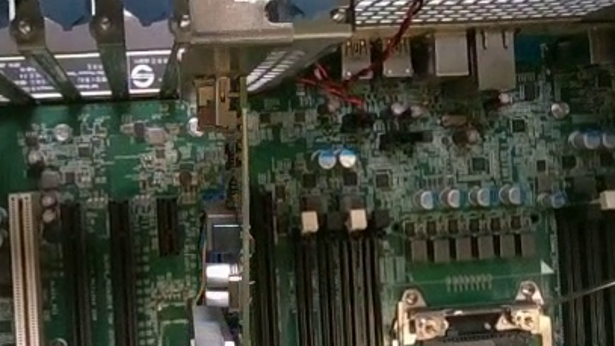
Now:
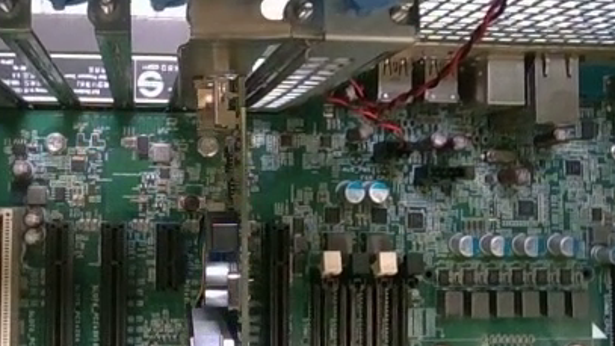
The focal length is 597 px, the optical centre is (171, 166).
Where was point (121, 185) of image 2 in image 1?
[123, 166]
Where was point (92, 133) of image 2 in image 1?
[95, 123]
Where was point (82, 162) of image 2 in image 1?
[87, 148]
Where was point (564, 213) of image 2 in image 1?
[512, 167]
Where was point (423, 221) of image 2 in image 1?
[389, 181]
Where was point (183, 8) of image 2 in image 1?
[166, 21]
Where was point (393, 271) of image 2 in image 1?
[363, 226]
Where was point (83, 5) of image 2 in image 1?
[86, 24]
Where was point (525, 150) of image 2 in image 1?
[476, 113]
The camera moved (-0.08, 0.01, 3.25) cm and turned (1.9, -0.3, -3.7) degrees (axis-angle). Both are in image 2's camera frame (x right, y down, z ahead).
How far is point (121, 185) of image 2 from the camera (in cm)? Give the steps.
In image 1: (123, 166)
Lens distortion: small
With the camera's turn undone = (123, 166) rotated by (-1.9, 0.3, 3.7) degrees = (126, 183)
Parallax in x = 126 - 121 = 5 px, too small to triangulate
Estimated depth ≈ 23.0 cm
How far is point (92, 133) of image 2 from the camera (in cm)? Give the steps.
In image 1: (95, 123)
Lens distortion: small
With the camera's turn undone = (95, 123) rotated by (-1.9, 0.3, 3.7) degrees = (101, 138)
Parallax in x = 101 - 92 = 9 px, too small to triangulate
Estimated depth ≈ 23.1 cm
